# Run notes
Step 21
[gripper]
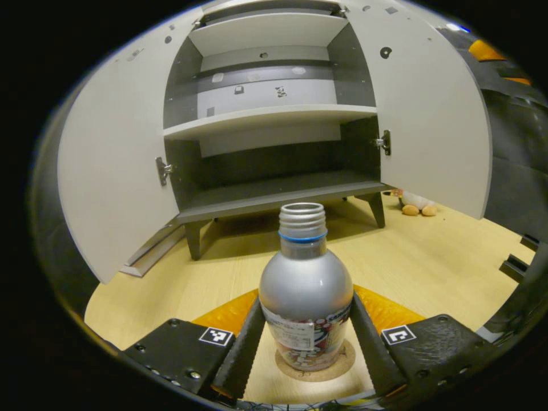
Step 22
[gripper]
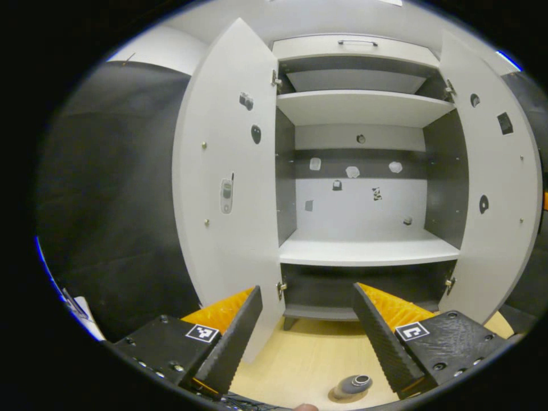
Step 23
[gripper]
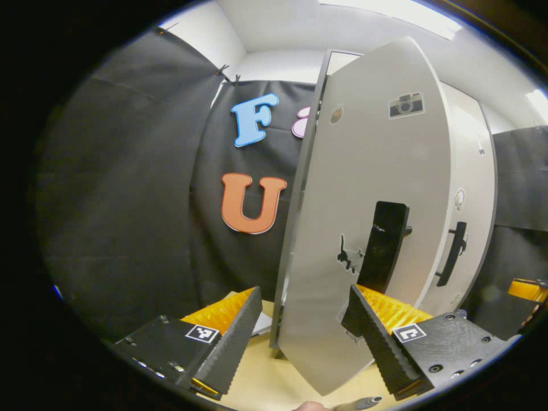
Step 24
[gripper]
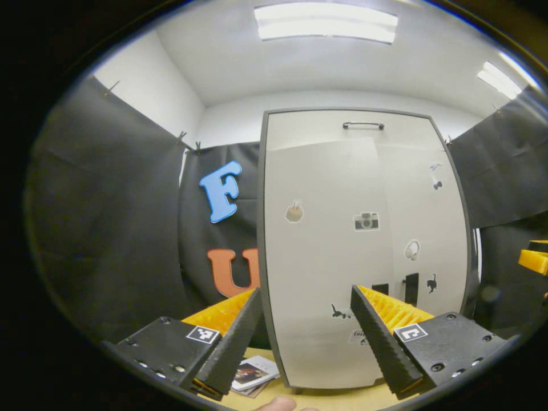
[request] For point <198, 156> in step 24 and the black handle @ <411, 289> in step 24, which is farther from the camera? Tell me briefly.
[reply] I think point <198, 156> in step 24.
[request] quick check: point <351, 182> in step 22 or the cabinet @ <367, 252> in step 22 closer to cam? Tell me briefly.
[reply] The cabinet @ <367, 252> in step 22 is nearer the lens.
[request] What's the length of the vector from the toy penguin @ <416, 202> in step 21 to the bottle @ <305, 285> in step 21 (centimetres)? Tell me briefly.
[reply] Just about 45.5 cm.
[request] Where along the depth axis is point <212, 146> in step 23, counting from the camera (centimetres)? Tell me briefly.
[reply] Depth: 89.6 cm.
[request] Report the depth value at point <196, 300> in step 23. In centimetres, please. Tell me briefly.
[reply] Somewhere near 88.8 cm.
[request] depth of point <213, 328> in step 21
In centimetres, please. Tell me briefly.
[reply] Looks like 7.5 cm.
